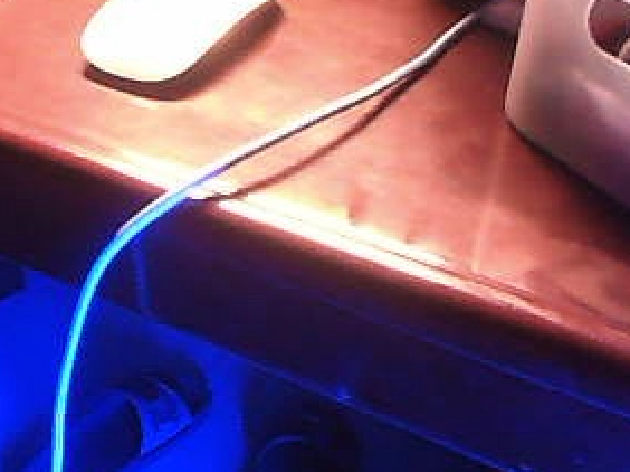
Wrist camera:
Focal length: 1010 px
Which one is closer to the lens, the spot at pixel (307, 432) or the spot at pixel (264, 97), in this image?
Answer:
the spot at pixel (264, 97)
Work out how far the spot at pixel (557, 376) is from the camera's viewpoint. In centimeters, please.
Answer:
roughly 31.5 centimetres
What is the direct line distance between the spot at pixel (83, 258) and the spot at pixel (264, 97) in centimeters?
Answer:
roughly 10.0 centimetres
Which has more distance from the camera: the spot at pixel (228, 374) or the spot at pixel (564, 204)?
Answer:
the spot at pixel (228, 374)
Using depth, how far is the spot at pixel (228, 374) from the spot at pixel (557, 376) in centimeters?
Answer:
roughly 108.3 centimetres
